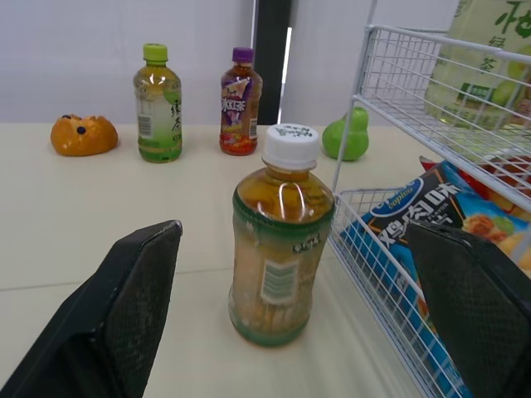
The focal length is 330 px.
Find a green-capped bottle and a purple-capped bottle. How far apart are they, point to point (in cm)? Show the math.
Green-capped bottle: pixel (158, 103), depth ≈ 43.1 cm
Purple-capped bottle: pixel (239, 103), depth ≈ 47.6 cm
Offset in the image plane ≈ 10.4 cm
Depth offset = 47.6 − 43.1 = 4.5 cm
Distance = √(offset in the image plane² + depth offset²) = √(10.4² + 4.5²) = 11.3 cm
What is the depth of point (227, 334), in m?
0.245
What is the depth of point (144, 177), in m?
0.438
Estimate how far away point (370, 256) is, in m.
0.279
